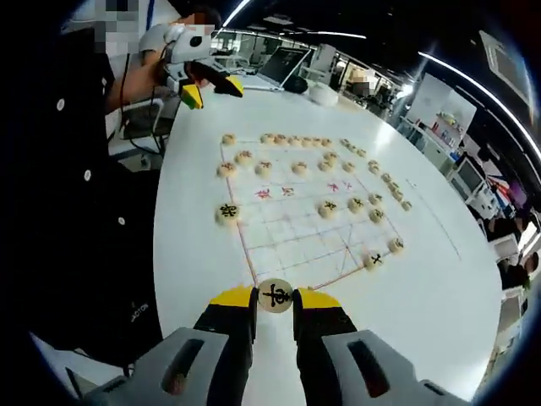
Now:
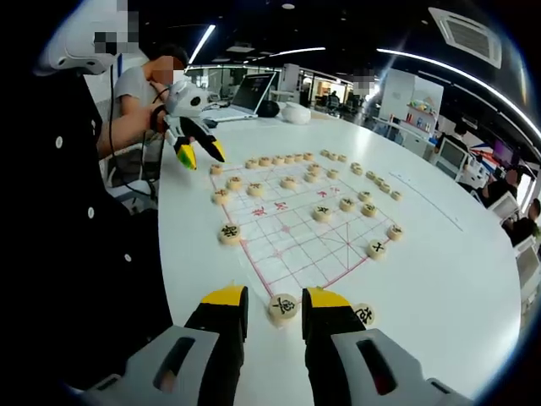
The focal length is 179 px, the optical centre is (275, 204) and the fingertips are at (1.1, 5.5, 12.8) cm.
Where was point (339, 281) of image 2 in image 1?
[330, 285]
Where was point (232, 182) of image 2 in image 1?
[242, 156]
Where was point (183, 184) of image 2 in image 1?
[190, 150]
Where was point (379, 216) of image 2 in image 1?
[386, 225]
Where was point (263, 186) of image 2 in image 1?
[273, 166]
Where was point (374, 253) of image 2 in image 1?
[371, 264]
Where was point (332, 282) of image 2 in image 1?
[323, 286]
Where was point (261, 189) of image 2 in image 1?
[271, 170]
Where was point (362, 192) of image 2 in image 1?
[374, 194]
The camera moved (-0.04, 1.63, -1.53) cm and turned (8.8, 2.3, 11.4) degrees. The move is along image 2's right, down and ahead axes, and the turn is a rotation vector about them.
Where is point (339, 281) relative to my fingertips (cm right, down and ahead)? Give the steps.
In image 1: (330, 285)
Lens distortion: large, but it has little effect on this depth
Corrected for the turn = (330, 285) rotated by (-8.8, -2.3, -11.4) degrees = (345, 306)
Shift in y = 306 − 281 = 25 px
Pixels from centre = 306 − 204 = 102 px
Depth = (focal length × move down − pixels from centre × move ahead) / shift = (179 × 1.63 − 102 × (-1.53)) / 25 = (291.77 − (-156.06)) / 25 = 447.83 / 25 = 17.9 cm
Right of the camera ≈ 7.3 cm
Down from the camera ≈ 8.7 cm
From the fingertips = (right, down, depth) − fingertips = (7.3, 8.7, 17.9) − (1.1, 5.5, 12.8) = (6.2, 3.2, 5.1) cm
If I closed now, would that point be between the fingertips? no
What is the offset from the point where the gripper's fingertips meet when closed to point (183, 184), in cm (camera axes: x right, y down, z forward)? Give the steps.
In image 1: (190, 150)
Lens distortion: too large to triangulate
Depth ≈ 29.4 cm
Right of the camera ≈ -16.8 cm
Down from the camera ≈ -3.6 cm
From the fingertips = (right, down, depth) − fingertips = (-16.8, -3.6, 29.4) − (1.1, 5.5, 12.8) = (-17.9, -9.1, 16.6) cm
If I closed now, would that point be between the fingertips? no
